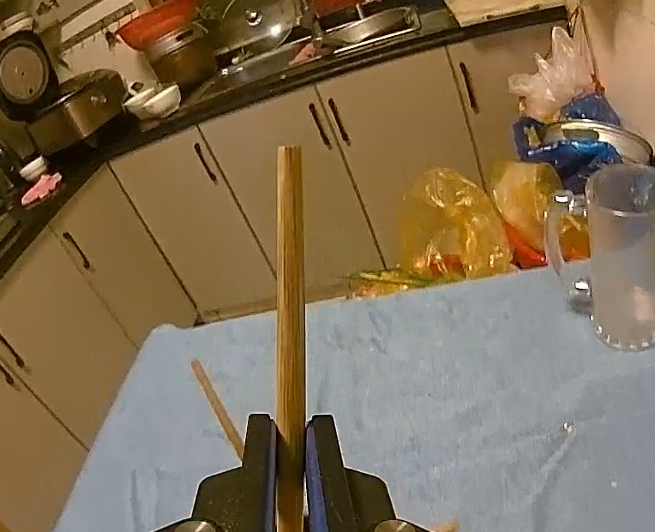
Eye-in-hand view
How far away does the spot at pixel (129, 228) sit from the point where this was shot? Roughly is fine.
Roughly 161 cm
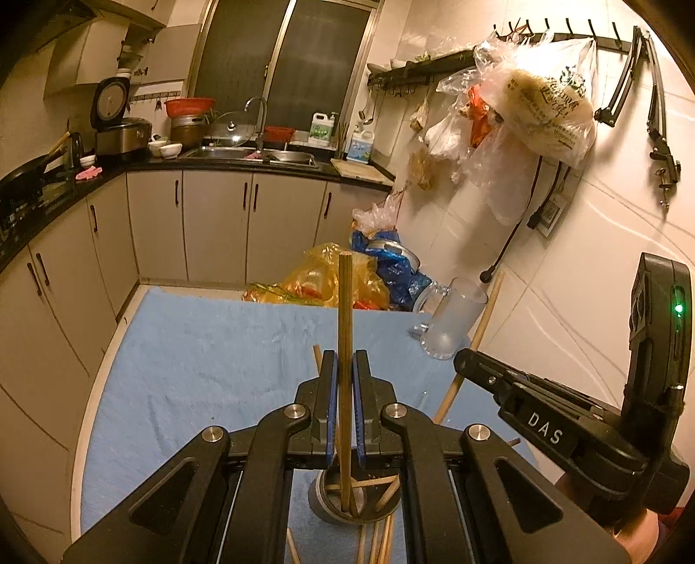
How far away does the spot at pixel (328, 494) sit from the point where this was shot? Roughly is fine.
Roughly 20 cm
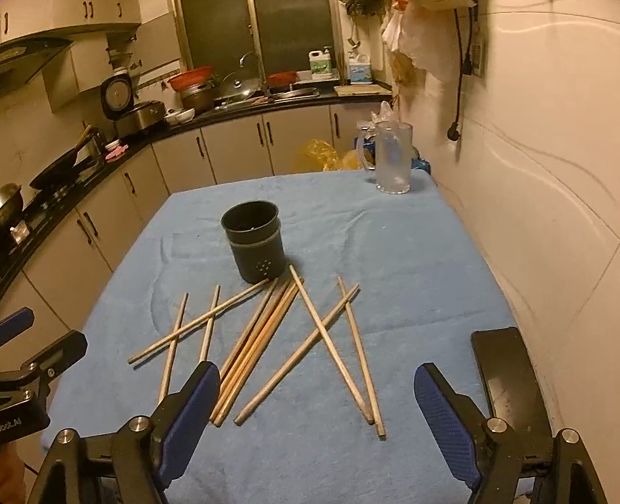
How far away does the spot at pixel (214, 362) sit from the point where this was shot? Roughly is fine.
Roughly 32 cm
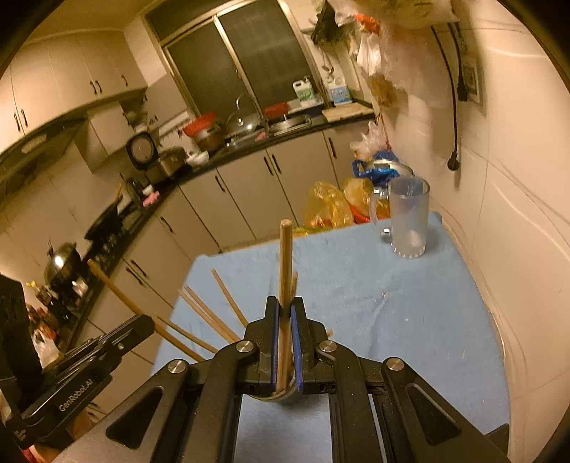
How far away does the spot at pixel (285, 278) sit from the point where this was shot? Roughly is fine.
Roughly 12 cm
